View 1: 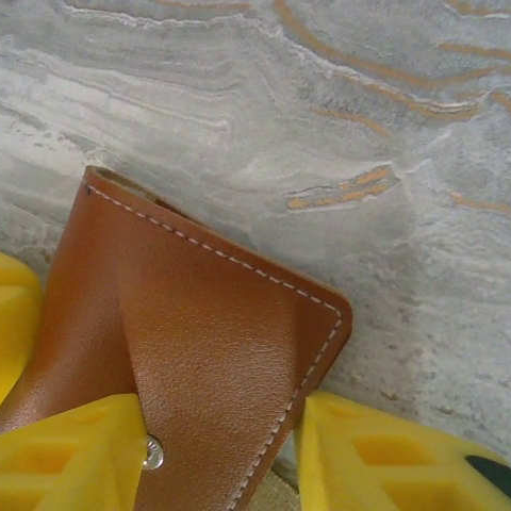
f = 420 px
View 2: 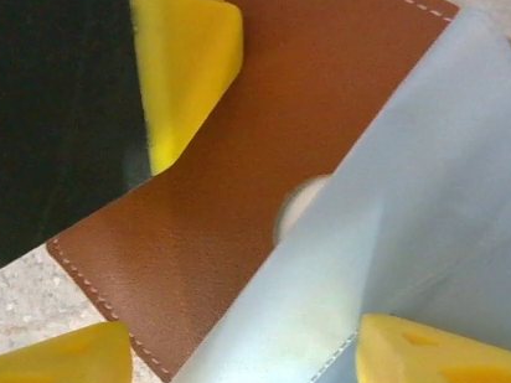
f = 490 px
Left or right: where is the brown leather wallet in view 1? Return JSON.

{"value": "left"}

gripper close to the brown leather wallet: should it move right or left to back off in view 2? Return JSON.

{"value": "left"}

